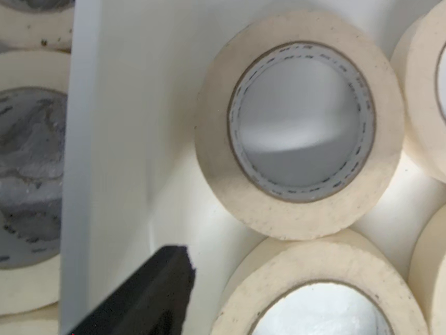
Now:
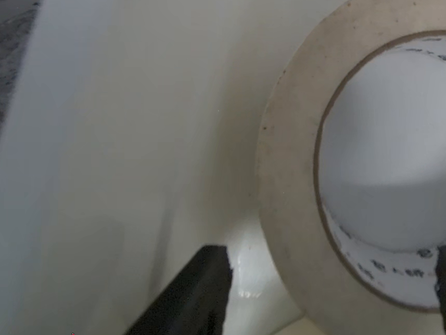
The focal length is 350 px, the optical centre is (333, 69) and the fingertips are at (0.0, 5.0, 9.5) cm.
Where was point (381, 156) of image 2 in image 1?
[288, 128]
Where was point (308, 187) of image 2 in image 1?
[228, 152]
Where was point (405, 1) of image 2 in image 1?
[259, 33]
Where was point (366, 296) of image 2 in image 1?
[277, 203]
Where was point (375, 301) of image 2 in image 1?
[282, 203]
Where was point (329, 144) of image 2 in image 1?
[246, 128]
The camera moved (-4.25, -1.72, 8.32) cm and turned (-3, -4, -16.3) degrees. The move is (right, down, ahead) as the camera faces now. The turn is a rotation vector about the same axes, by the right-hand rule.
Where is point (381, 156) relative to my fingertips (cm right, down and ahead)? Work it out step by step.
Match in image 1: (288, 128)
Lens distortion: small
Corrected for the turn = (288, 128) rotated by (3, 4, 16.3) degrees = (301, 98)
Parallax in x = 301 − 381 = -80 px
Pixels from centre = 301 − 333 = -32 px
Depth = (focal length × move right − pixels from centre × move ahead) ÷ parallax = (350 × (-4.25) − (-32) × 8.32) ÷ (-80) = (-1487.5 − (-266.24)) ÷ (-80) = -1221.26 ÷ (-80) = 15.3 cm
Right of the camera ≈ 2.1 cm
Down from the camera ≈ 3.5 cm
From the fingertips = (right, down, depth) − fingertips = (2.1, 3.5, 15.3) − (0.0, 5.0, 9.5) = (2.1, -1.5, 5.8) cm
Is that point where the fingertips would close? no
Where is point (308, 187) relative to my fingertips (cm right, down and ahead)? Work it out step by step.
Match in image 1: (228, 152)
Lens distortion: small
Corrected for the turn = (228, 152) rotated by (3, 4, 16.3) degrees = (239, 103)
Parallax in y = 103 − 187 = -84 px
Pixels from centre = 103 − 69 = 34 px
Depth = (focal length × move down − pixels from centre × move ahead) ÷ parallax = (350 × (-1.72) − 34 × 8.32) ÷ (-84) = (-602 − 282.88) ÷ (-84) = -884.88 ÷ (-84) = 10.5 cm
Right of the camera ≈ -0.8 cm
Down from the camera ≈ 3.3 cm
From the fingertips = (right, down, depth) − fingertips = (-0.8, 3.3, 10.5) − (0.0, 5.0, 9.5) = (-0.8, -1.7, 1.0) cm
Is that point where the fingertips would close? no
